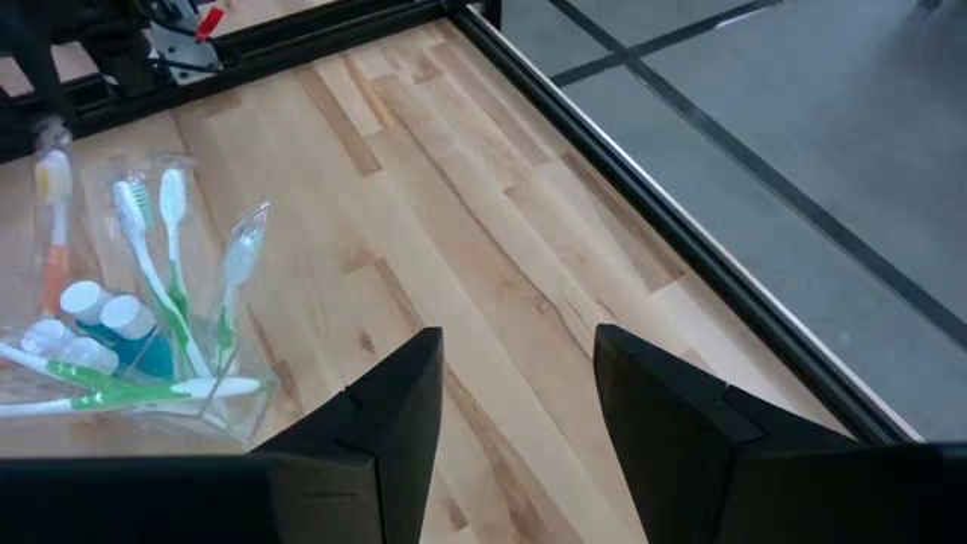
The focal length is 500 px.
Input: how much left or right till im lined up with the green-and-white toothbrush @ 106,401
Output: 22.0 centimeters left
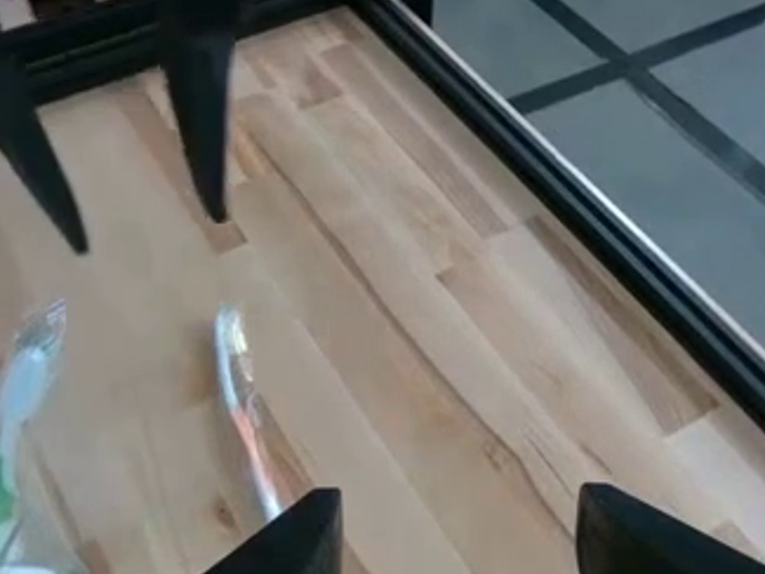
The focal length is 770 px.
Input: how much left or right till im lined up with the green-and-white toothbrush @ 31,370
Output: 12.7 centimeters left
